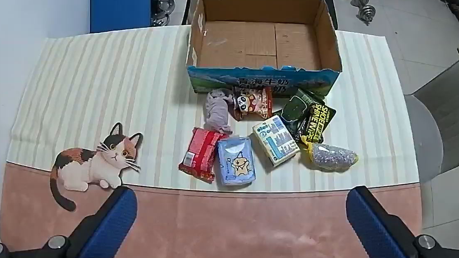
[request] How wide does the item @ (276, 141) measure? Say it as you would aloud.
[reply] six centimetres
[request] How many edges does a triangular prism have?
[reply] Nine edges
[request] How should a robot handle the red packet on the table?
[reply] It should grip the packet gently so that the wrapper and its contents are not crushed.
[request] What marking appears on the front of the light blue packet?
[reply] The front of the light blue packet bears a yellow, star-shaped cartoon figure.
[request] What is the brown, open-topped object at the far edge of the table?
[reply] It is an empty cardboard box.
